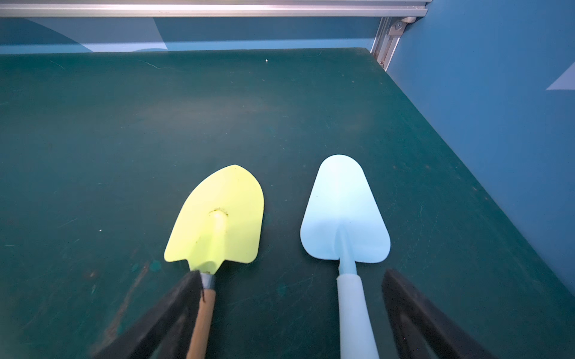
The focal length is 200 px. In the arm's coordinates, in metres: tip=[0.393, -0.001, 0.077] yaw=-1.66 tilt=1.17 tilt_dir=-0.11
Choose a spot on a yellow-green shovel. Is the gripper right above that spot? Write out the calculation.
Yellow-green shovel: at (216, 229)
Spot straight below the gripper: (282, 302)
Error right in the picture ≈ -0.053 m
Error up in the picture ≈ 0.043 m
Picture right, in the arm's axes = (cos(yaw), sin(yaw)) = (cos(-1.66), sin(-1.66)) = (-0.089, -0.996)
Picture up, in the arm's axes = (-sin(yaw), cos(yaw)) = (0.996, -0.089)
Move = error right × picture right + error up × picture up = -0.053 × (-0.089, -0.996) + 0.043 × (0.996, -0.089) = (0.048, 0.049) m
Goal = tip + move = (0.393, -0.001) + (0.048, 0.049) = (0.441, 0.048) m
Distance to move = √(0.048² + 0.049²) = 0.069 m
Lined up (within 0.02 m)? 0.069 ≥ 0.02, so no
